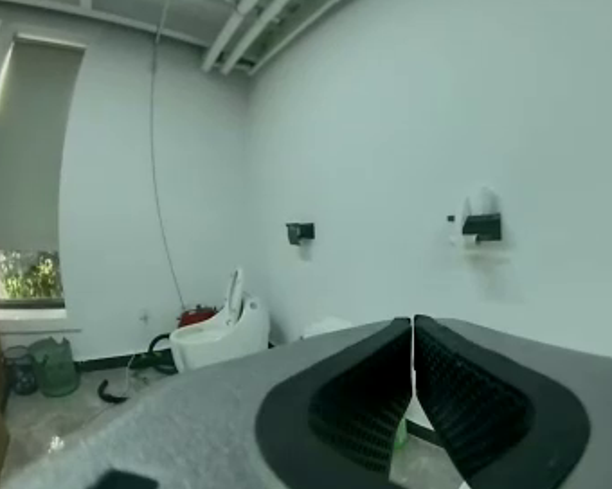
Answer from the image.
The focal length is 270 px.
farther from viewpoint point 539,222 vs point 459,191	Point 459,191
z offset point 317,238 from point 375,274	36.4 cm
depth to point 533,180	63.8 cm
Euclidean distance point 459,191 to point 414,132	33.4 cm
3D distance between point 375,274 and point 533,180	82.9 cm
further back: point 164,193 or point 414,132	Point 164,193
